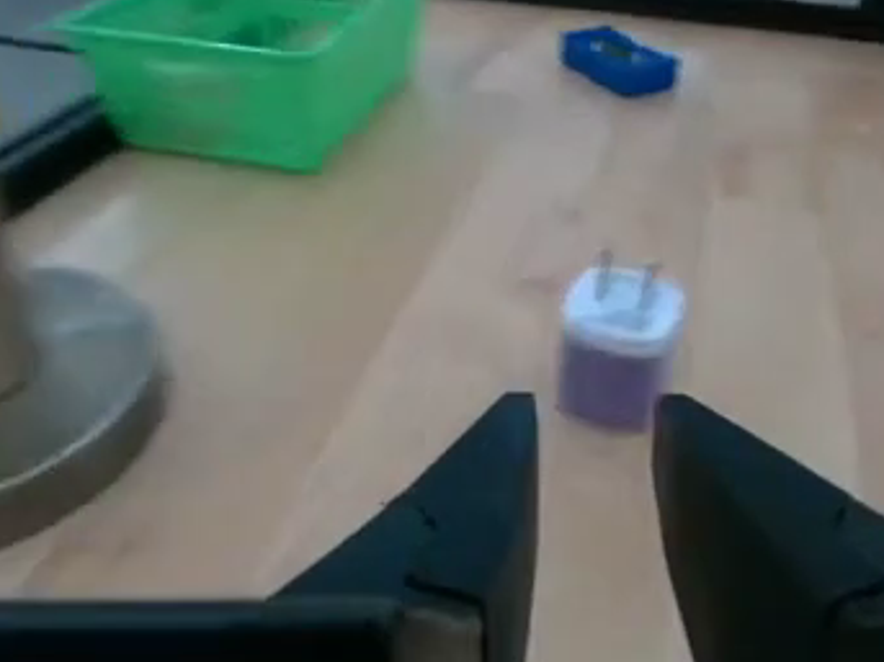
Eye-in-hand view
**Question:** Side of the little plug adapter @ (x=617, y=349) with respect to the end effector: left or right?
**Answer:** Right.

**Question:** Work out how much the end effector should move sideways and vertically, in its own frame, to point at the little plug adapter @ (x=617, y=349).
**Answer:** Right by 16 mm, then down by 35 mm.

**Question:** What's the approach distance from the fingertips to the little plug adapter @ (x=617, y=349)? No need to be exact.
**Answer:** Around 99 mm.

